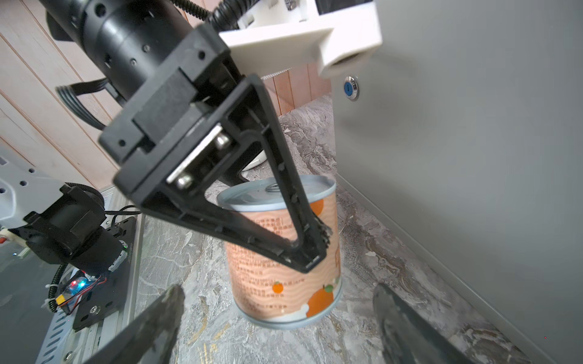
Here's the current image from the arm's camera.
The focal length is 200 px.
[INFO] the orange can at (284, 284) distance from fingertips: 1 cm
